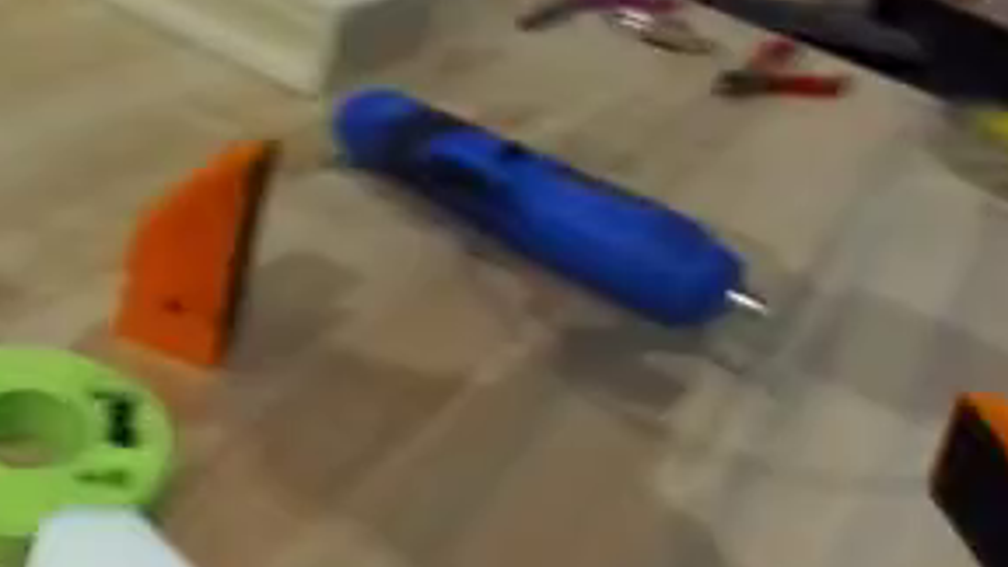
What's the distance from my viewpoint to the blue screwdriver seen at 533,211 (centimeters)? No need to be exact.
It's about 56 centimeters away.
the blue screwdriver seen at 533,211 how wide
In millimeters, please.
46 millimeters
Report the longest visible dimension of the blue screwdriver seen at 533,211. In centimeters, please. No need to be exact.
Estimated 21 centimeters.
